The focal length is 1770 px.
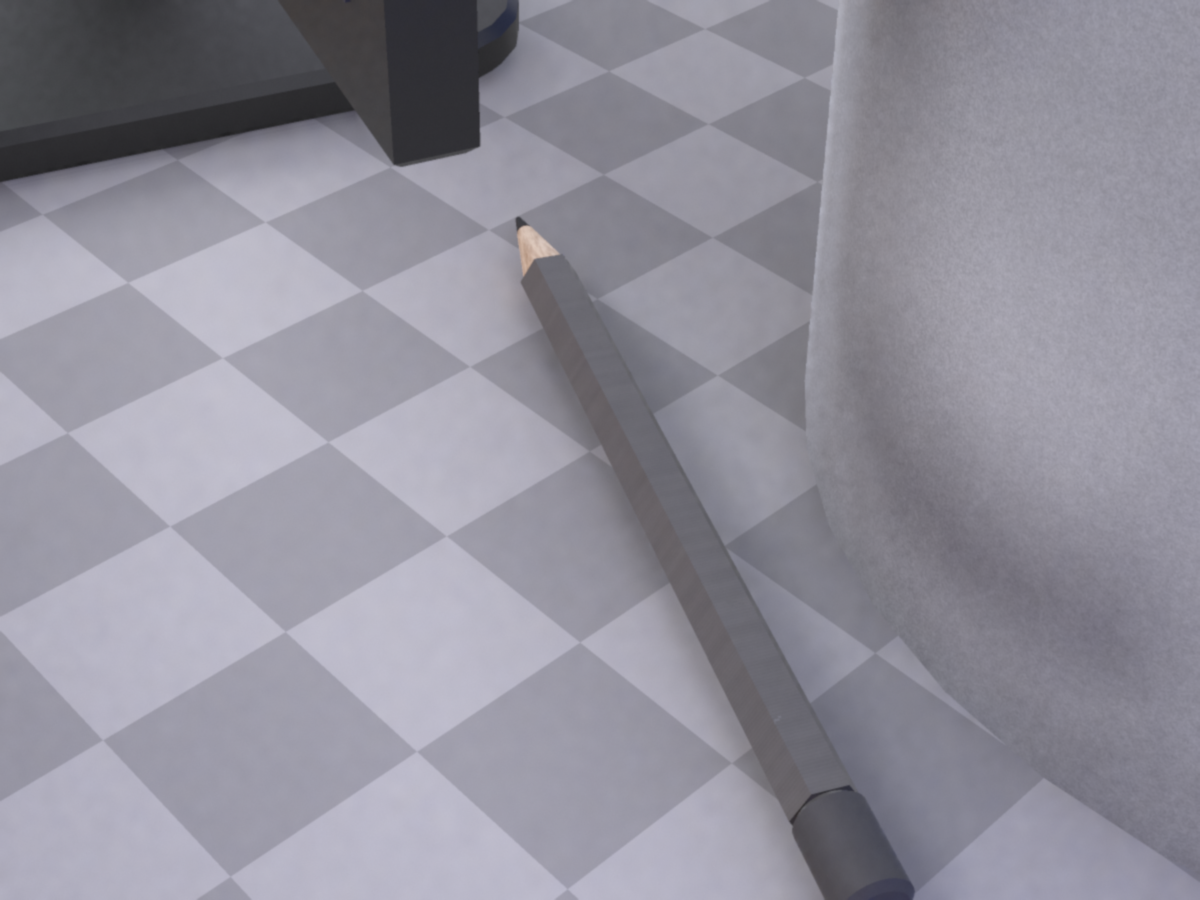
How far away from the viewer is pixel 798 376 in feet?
0.919

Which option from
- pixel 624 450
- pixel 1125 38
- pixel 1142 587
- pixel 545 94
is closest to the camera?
pixel 1125 38

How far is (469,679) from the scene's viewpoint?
0.230 metres

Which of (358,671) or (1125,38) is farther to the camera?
(358,671)

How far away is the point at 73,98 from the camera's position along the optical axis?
322 millimetres

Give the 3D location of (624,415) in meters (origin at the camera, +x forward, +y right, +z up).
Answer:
(0.257, 0.004, 0.005)

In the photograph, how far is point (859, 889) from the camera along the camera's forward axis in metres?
0.195

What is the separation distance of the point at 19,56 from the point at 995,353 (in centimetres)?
21.5

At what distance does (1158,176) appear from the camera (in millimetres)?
166

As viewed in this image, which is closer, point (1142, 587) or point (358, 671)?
point (1142, 587)

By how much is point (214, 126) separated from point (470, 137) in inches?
7.37

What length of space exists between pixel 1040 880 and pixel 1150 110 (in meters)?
0.093

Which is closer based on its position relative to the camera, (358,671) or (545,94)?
(358,671)

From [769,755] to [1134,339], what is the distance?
68 mm

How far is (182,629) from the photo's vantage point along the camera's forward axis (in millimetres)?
235

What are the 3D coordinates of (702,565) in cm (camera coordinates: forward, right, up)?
(23.4, 1.4, -1.5)

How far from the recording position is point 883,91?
206 millimetres

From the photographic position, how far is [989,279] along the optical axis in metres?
0.193

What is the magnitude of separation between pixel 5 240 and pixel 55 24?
2.40 inches

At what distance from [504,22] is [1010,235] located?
18.6 centimetres

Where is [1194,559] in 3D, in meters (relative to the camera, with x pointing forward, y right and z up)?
(0.185, 0.062, -0.011)

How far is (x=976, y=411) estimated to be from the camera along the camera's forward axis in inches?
7.99

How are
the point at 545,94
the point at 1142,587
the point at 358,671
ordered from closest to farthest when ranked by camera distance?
the point at 1142,587 < the point at 358,671 < the point at 545,94
